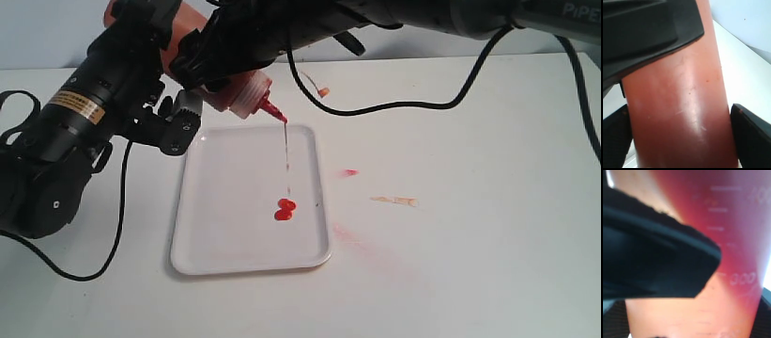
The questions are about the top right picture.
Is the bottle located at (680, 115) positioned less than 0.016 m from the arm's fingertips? No
